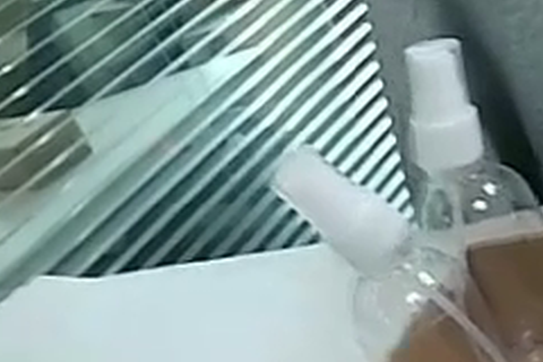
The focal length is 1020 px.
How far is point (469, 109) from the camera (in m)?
0.344
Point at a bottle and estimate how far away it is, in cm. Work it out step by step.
Position in the image: (408, 295)
Edges: (367, 352), (468, 297)
Apparent size = √((468 - 367)² + (352 - 297)²) = 115 px
Real size ≈ 3.7 cm
Distance = focal length · real size / apparent size = 1020 · 3.7 / 115 = 32.8 cm
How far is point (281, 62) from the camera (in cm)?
112.9
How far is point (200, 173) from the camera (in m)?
1.036
